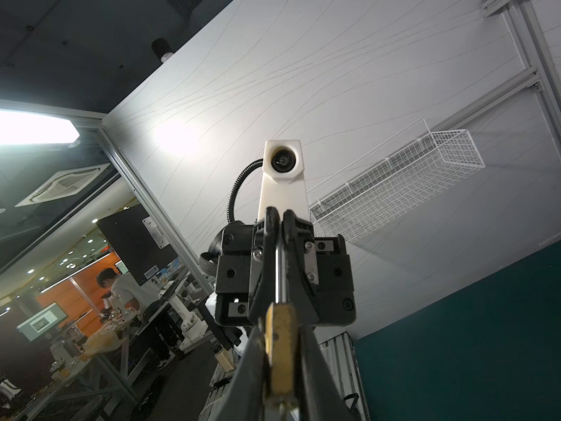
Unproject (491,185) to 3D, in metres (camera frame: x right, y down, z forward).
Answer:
(0.561, -0.063, 0.620)

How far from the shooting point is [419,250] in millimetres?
682

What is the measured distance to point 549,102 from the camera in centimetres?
54.5

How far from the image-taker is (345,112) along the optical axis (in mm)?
616

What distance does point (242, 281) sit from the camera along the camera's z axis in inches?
6.98

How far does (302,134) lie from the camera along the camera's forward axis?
2.102 feet

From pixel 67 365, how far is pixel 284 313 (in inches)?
129.80

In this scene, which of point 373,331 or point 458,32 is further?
point 373,331

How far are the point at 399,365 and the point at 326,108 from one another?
2.074 feet

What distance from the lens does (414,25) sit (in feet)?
1.816

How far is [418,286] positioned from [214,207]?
2.125ft

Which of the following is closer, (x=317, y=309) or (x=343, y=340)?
(x=317, y=309)

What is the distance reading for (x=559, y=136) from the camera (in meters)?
0.563

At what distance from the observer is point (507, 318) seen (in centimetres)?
53.0

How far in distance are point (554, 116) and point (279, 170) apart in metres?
0.764

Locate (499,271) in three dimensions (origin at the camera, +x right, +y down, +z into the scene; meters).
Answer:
(0.588, 0.152, 0.633)

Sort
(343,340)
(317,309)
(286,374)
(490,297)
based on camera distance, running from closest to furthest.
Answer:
(286,374)
(317,309)
(490,297)
(343,340)
